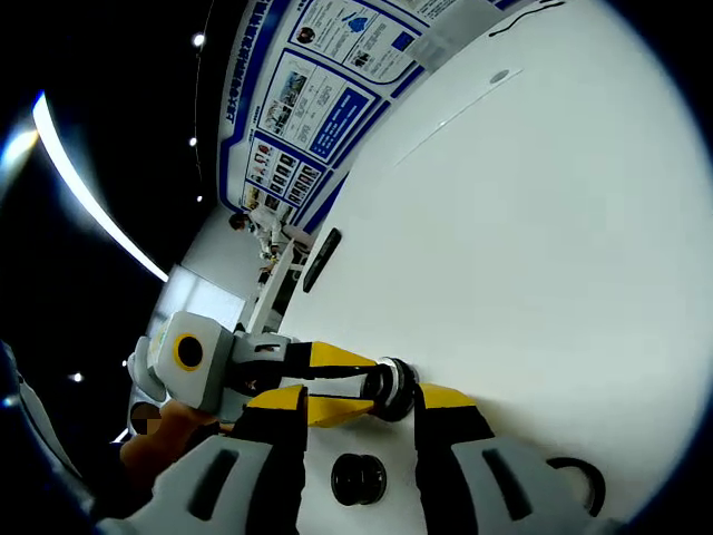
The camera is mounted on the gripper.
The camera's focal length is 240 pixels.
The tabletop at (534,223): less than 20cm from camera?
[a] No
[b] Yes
b
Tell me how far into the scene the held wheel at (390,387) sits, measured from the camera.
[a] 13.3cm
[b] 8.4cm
a
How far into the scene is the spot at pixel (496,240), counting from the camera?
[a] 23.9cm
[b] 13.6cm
b
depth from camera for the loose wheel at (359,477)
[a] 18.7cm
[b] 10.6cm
b
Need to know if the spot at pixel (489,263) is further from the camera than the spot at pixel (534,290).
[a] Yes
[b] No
a
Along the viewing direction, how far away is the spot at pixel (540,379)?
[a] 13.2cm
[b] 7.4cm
b
